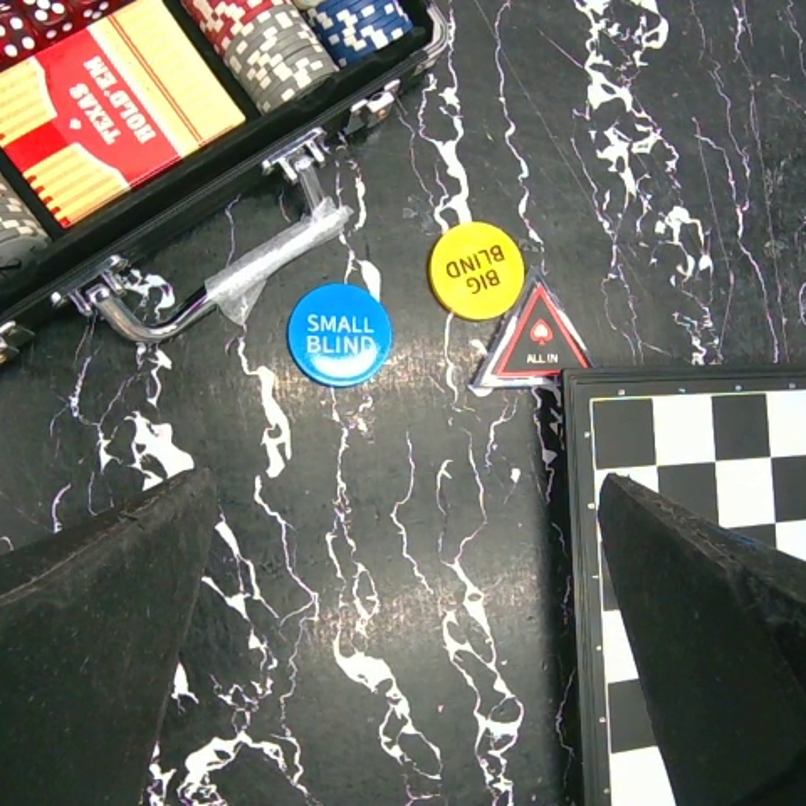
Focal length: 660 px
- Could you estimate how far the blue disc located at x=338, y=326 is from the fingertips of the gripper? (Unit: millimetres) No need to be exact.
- 182 millimeters.
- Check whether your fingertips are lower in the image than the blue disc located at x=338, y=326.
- Yes.
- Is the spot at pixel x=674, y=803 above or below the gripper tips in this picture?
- Below.
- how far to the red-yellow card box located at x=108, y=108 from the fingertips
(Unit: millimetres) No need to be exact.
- 230 millimeters.
